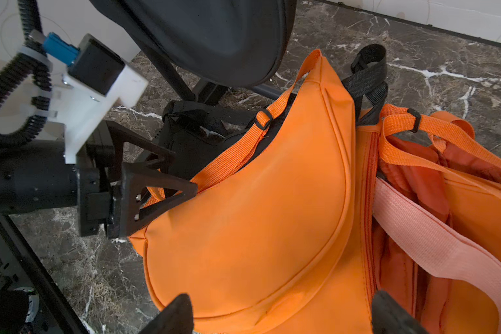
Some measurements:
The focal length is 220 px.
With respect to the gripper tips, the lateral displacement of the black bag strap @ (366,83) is nine centimetres right.
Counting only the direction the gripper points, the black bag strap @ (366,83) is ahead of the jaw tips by nineteen centimetres.
